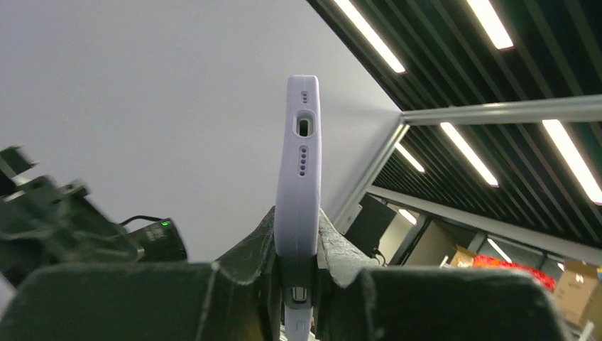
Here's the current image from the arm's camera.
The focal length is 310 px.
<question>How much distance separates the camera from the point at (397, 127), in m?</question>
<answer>Around 0.91 m.</answer>
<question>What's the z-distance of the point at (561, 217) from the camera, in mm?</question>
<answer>Around 3155 mm.</answer>
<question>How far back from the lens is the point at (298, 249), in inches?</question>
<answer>Around 3 in.</answer>
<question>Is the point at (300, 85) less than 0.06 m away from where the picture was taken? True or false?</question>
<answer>False.</answer>
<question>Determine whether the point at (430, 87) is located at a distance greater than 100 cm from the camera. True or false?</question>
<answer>True.</answer>
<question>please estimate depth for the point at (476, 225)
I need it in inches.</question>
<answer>Around 161 in.</answer>
